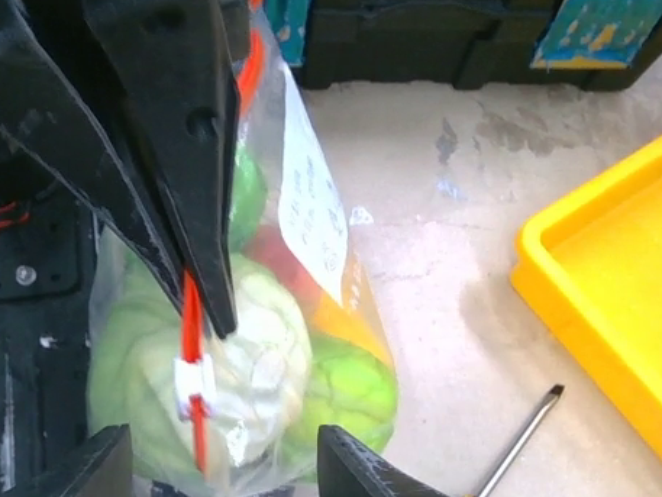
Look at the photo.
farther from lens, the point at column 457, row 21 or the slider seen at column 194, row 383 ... the point at column 457, row 21
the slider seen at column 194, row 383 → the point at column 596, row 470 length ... 34.1 cm
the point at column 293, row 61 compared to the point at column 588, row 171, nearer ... the point at column 293, row 61
